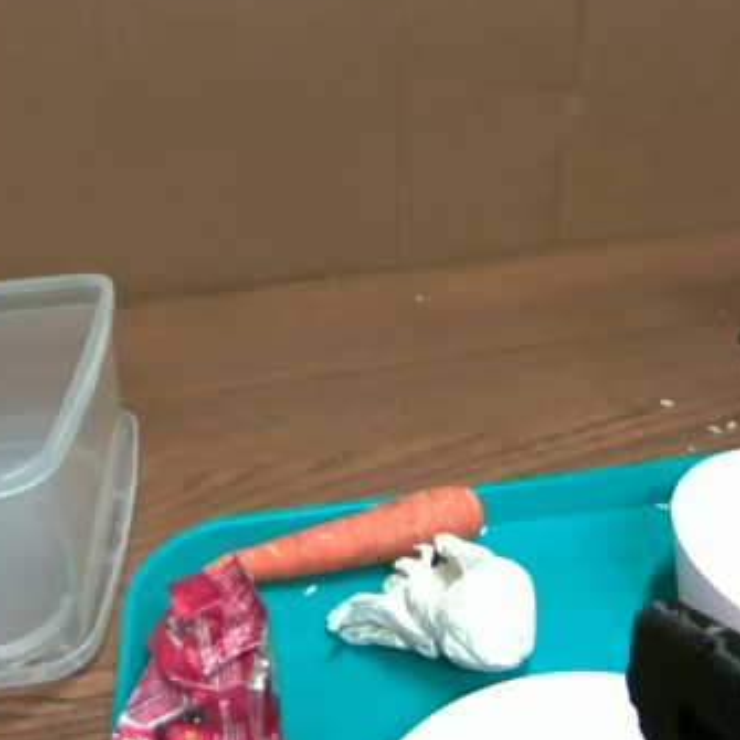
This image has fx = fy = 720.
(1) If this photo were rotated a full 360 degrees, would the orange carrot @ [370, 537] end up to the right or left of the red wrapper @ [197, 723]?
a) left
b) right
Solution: b)
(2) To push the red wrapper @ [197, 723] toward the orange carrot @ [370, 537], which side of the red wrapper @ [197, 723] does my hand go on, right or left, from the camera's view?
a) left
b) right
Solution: a)
